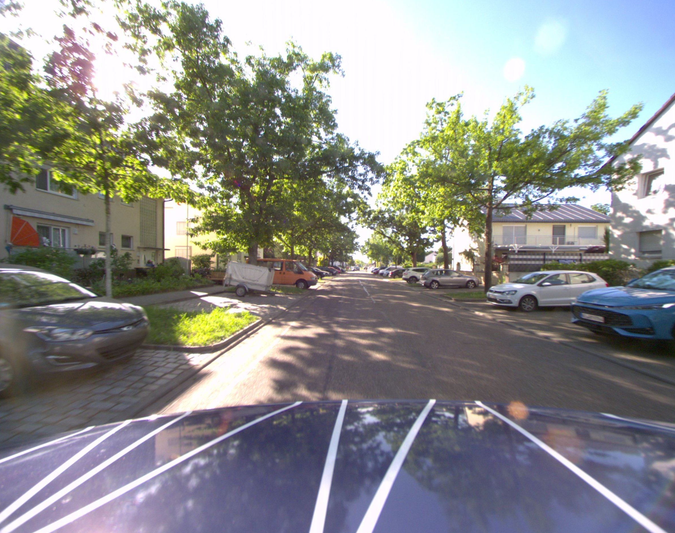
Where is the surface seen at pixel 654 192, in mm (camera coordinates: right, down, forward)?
(16210, -3788, 12788)

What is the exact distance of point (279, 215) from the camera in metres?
13.6

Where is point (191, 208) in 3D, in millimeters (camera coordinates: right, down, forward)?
(-4176, -1638, 7582)

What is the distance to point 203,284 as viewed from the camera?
16217mm

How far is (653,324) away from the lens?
14.2 feet

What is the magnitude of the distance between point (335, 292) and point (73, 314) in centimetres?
1340

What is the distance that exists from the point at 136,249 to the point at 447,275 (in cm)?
2125

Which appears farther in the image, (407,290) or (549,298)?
(407,290)

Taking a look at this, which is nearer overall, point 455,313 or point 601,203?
point 455,313

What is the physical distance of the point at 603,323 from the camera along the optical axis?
509 centimetres

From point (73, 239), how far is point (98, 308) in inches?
521

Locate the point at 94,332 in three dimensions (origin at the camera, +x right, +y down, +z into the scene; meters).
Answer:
(-3.26, 0.89, 3.58)

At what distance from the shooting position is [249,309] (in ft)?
32.7

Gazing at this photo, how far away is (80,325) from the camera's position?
3618 millimetres

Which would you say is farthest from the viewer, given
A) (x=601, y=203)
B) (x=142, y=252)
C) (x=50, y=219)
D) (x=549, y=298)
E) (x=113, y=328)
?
(x=601, y=203)

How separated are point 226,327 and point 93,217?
1370 centimetres

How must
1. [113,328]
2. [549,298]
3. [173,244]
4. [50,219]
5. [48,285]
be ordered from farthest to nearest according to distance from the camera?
[173,244]
[50,219]
[549,298]
[48,285]
[113,328]

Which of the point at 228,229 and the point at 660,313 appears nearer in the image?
the point at 660,313

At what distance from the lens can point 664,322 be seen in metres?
4.24

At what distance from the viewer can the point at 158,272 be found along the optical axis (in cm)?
1565

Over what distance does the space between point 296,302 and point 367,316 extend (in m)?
4.57

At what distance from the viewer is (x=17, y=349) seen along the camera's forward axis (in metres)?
2.95

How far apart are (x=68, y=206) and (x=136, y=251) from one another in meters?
4.56
